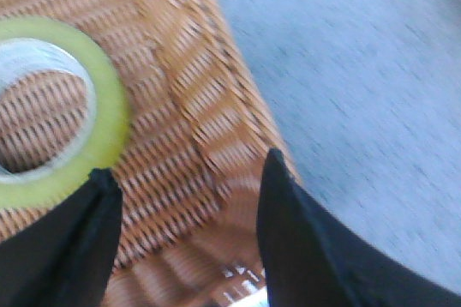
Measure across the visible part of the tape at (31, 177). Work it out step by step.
Physical size ≈ 10.9 cm
Edge pixels: (26, 17), (26, 207)
Size in pixels = 207 - 17 = 190 px
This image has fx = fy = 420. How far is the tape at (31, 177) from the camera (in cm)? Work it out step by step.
Depth = focal length × physical size / size in pixels = 420 × 10.9 / 190 = 24.1 cm
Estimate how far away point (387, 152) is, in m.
0.30
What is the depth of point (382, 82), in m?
0.31
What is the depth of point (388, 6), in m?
0.33
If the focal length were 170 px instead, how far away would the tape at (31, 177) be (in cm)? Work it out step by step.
Depth = focal length × physical size / size in pixels = 170 × 10.9 / 190 = 9.8 cm
